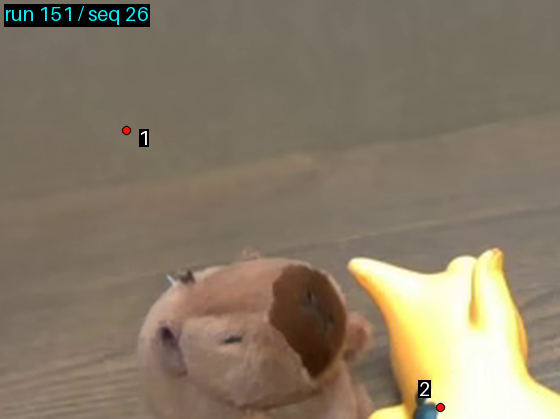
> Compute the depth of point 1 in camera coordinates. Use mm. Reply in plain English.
Somewhere near 628 mm.
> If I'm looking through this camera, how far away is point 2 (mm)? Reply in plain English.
The depth is 241 mm.
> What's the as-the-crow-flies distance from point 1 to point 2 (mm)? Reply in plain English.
Best guess: 450 mm.
